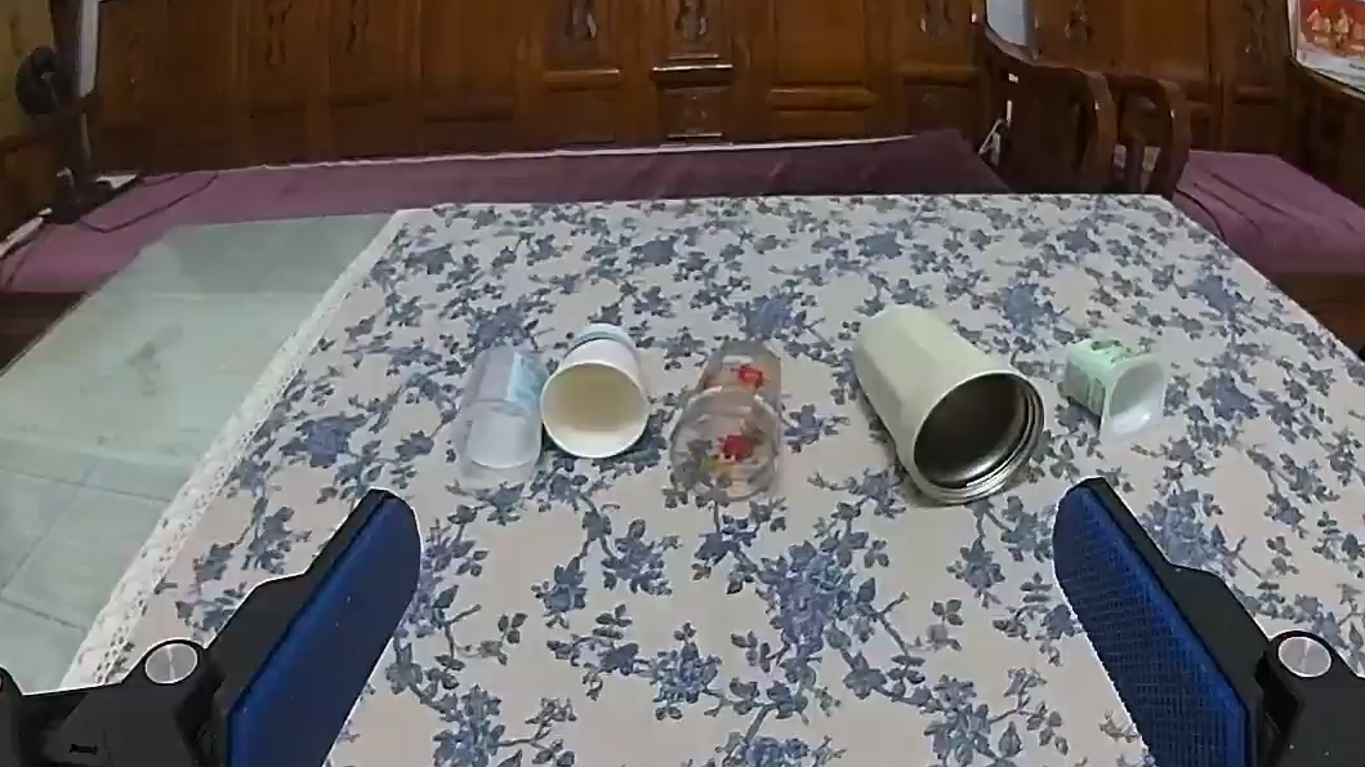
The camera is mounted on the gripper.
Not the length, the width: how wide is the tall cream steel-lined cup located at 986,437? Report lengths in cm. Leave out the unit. 8.1
